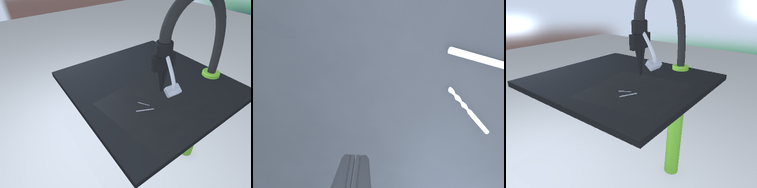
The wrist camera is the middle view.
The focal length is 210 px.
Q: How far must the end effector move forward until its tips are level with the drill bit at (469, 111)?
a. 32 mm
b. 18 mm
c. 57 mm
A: c
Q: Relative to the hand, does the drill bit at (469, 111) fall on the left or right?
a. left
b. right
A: b
